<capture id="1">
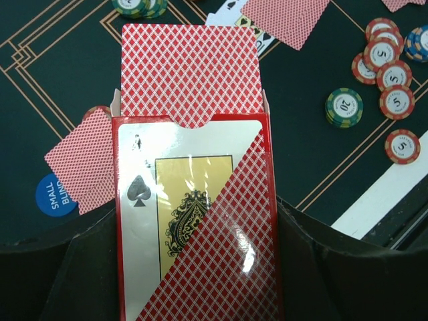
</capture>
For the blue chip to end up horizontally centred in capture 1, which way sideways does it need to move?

right

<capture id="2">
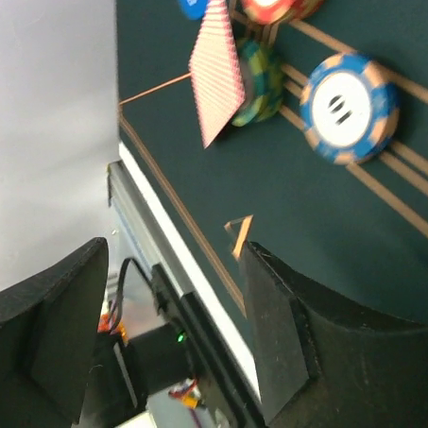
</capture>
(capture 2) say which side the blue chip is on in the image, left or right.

right

